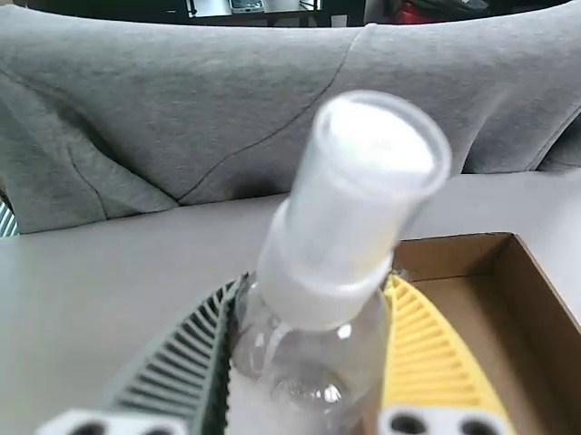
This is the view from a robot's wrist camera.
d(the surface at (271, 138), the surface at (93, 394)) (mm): 226
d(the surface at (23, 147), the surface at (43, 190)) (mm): 50
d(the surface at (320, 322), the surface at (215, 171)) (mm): 269
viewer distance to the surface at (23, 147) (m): 0.309
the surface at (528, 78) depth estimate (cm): 30.9
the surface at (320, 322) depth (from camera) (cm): 10.2
